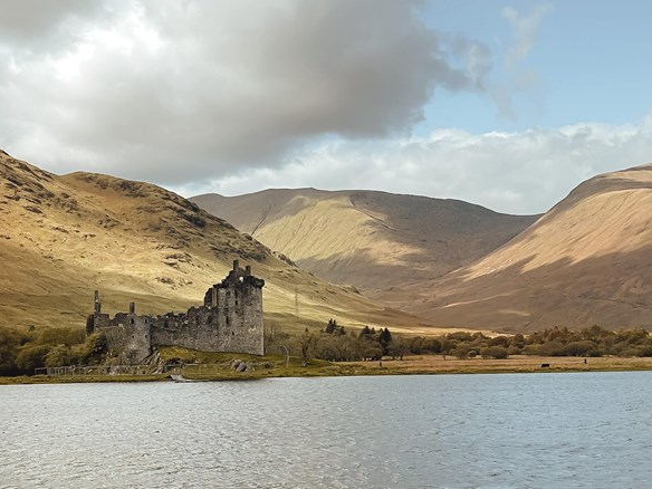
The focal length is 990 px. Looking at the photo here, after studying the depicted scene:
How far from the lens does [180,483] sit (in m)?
51.4

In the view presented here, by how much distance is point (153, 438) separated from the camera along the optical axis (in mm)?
72918

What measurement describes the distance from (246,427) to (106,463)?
21523 millimetres

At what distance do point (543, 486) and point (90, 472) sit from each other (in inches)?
981

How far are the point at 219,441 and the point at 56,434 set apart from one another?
48.0 feet

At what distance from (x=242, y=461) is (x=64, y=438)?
67.5 feet

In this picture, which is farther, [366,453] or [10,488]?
[366,453]

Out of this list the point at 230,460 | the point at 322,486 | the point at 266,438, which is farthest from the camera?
the point at 266,438

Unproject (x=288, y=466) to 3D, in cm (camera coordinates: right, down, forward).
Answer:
(-215, 1278, 5745)

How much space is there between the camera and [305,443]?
68.5m

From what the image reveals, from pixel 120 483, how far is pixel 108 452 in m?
13.9

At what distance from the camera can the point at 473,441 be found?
6825 centimetres

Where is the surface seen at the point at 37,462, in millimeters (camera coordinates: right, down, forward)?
(-17281, 13086, 60232)

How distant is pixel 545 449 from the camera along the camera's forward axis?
6330cm

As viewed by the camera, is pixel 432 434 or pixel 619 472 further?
pixel 432 434

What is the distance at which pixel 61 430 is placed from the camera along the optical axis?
80.2 metres

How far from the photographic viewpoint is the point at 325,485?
165ft

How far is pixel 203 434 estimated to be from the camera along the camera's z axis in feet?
246

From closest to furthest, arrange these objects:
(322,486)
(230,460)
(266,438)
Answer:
(322,486), (230,460), (266,438)

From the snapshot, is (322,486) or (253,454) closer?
(322,486)

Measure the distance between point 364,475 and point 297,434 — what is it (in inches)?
824

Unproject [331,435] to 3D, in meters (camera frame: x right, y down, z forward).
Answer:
(0.37, 14.07, 73.09)

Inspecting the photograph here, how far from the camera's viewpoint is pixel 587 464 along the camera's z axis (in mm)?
55736
